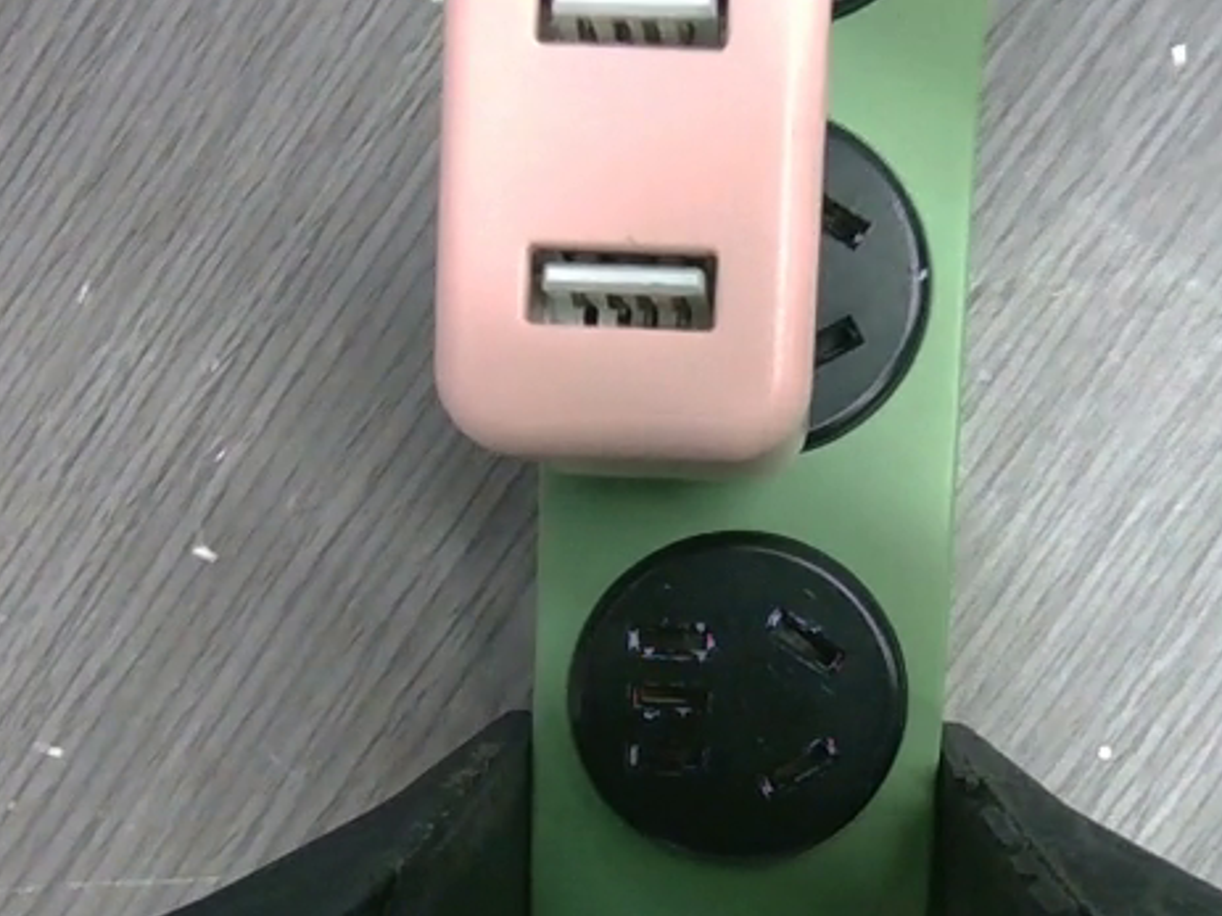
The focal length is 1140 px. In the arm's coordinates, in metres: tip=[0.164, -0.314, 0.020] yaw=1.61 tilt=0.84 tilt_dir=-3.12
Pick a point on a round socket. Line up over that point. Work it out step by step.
Round socket: at (737, 669)
Spot straight below the gripper: (730, 748)
Offset right in the picture ~ 0.002 m
Offset up in the picture ~ 0.013 m
Picture right, in the arm's axes = (cos(yaw), sin(yaw)) = (cos(1.61), sin(1.61)) = (-0.039, 0.999)
Picture up, in the arm's axes = (-sin(yaw), cos(yaw)) = (-0.999, -0.039)
Move = offset right * picture right + offset up * picture up = 0.002 * (-0.039, 0.999) + 0.013 * (-0.999, -0.039) = (-0.013, 0.001) m
New position = tip + move = (0.164, -0.314) + (-0.013, 0.001) = (0.151, -0.313) m
Length of the move = sqrt((-0.013)**2 + 0.001**2) = 0.013 m
Lined up before moving (within 0.02 m)? 0.013 < 0.02, so yes
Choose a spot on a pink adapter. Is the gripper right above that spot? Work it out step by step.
Pink adapter: at (637, 77)
Spot straight below the gripper: (730, 748)
Offset right in the picture ~ -0.006 m
Offset up in the picture ~ 0.055 m
Picture right, in the arm's axes = (cos(yaw), sin(yaw)) = (cos(1.61), sin(1.61)) = (-0.039, 0.999)
Picture up, in the arm's axes = (-sin(yaw), cos(yaw)) = (-0.999, -0.039)
Move = offset right * picture right + offset up * picture up = -0.006 * (-0.039, 0.999) + 0.055 * (-0.999, -0.039) = (-0.055, -0.008) m
New position = tip + move = (0.164, -0.314) + (-0.055, -0.008) = (0.109, -0.322) m
Length of the move = sqrt((-0.055)**2 + (-0.008)**2) = 0.056 m
Lined up (within 0.02 m)? 0.056 >= 0.02, so no
